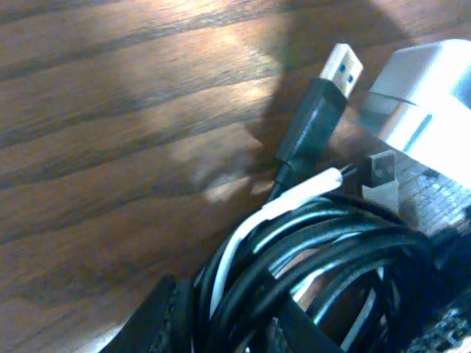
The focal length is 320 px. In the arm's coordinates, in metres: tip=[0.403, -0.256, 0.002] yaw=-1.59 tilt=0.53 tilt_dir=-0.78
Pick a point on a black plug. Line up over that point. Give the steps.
Black plug: at (330, 88)
Spot straight below the gripper: (211, 289)
Error right in the image ≈ 0.036 m
Error up in the image ≈ 0.062 m
Image right, in the arm's axes = (cos(yaw), sin(yaw)) = (cos(-1.59), sin(-1.59)) = (-0.019, -1.000)
Image up, in the arm's axes = (-sin(yaw), cos(yaw)) = (1.000, -0.019)
Move = error right * image right + error up * image up = 0.036 * (-0.019, -1.000) + 0.062 * (1.000, -0.019) = (0.061, -0.037) m
New position = tip + move = (0.403, -0.256) + (0.061, -0.037) = (0.464, -0.293) m
Length of the move = sqrt(0.061^2 + (-0.037)^2) = 0.071 m
Lined up before moving (within 0.02 m)? 0.071 >= 0.02, so no
